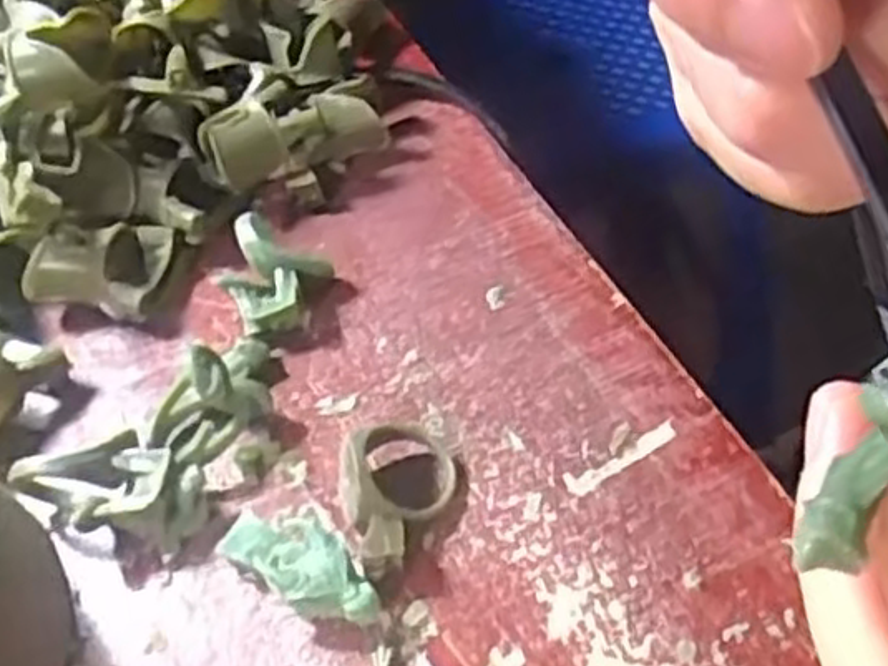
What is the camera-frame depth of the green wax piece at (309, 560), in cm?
22.3
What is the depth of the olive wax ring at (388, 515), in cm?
23.6
